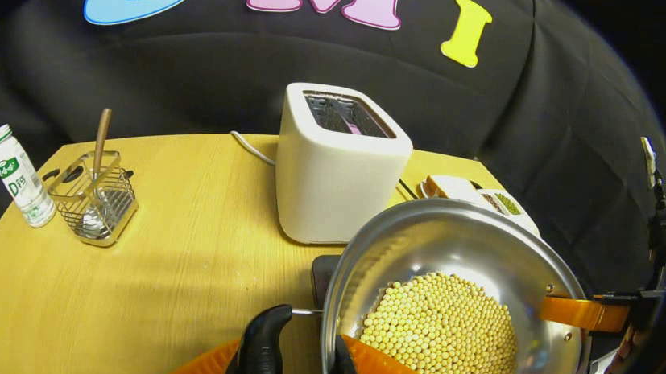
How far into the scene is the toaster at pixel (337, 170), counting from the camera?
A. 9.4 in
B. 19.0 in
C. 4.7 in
A.
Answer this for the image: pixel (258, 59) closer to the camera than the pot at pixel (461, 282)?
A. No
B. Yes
A.
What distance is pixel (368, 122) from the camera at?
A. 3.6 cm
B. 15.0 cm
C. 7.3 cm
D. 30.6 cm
D.
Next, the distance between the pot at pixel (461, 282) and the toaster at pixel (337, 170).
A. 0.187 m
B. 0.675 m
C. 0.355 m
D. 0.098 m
A.
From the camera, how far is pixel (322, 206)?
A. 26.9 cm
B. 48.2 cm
A.
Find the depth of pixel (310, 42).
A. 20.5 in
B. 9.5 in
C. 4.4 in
A.
